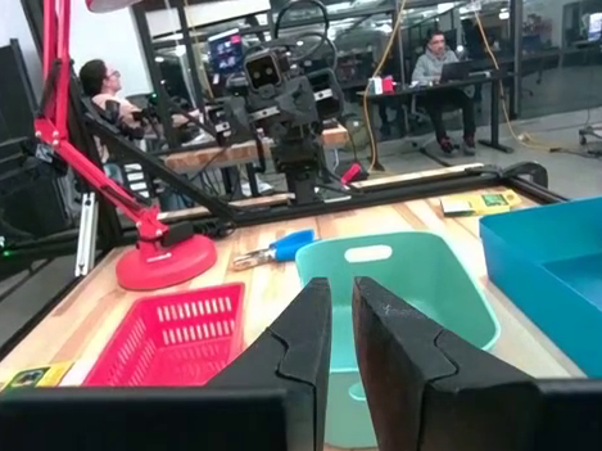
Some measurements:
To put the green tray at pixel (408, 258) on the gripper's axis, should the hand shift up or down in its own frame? down
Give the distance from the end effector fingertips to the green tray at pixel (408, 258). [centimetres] 32.3 cm
